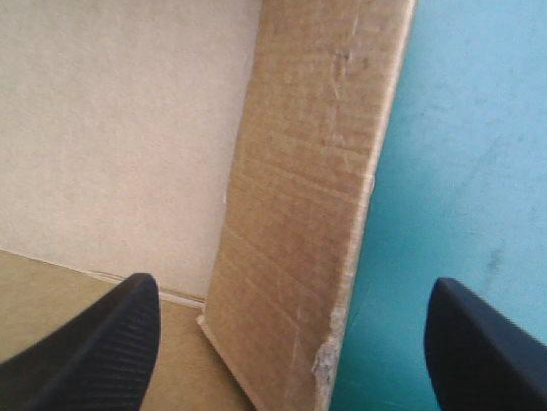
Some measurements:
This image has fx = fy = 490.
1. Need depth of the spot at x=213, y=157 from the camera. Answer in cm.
26.3
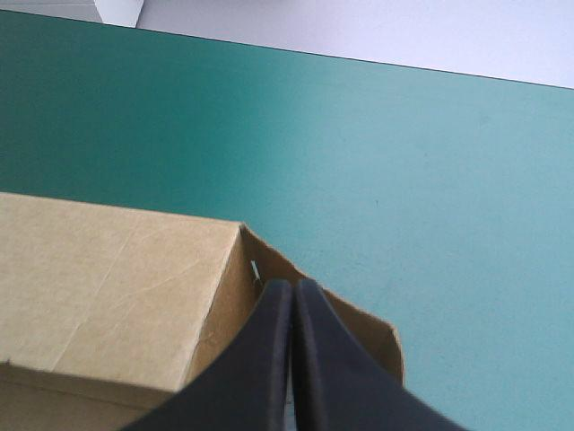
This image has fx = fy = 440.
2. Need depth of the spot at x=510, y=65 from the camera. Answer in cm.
70.0
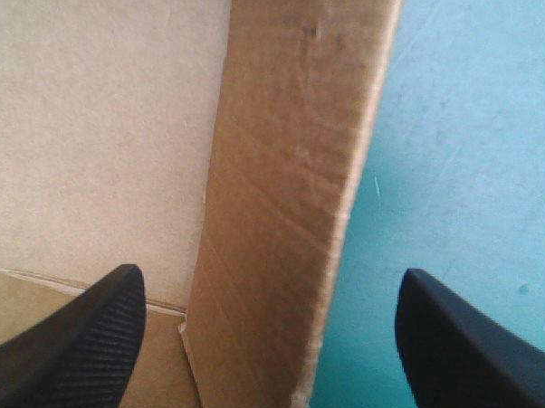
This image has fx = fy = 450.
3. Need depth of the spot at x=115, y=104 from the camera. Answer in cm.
19.5
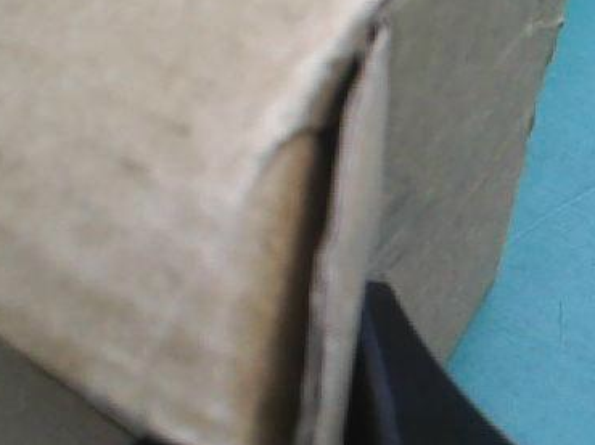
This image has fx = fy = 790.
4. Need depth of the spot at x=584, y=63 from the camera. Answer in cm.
27.8
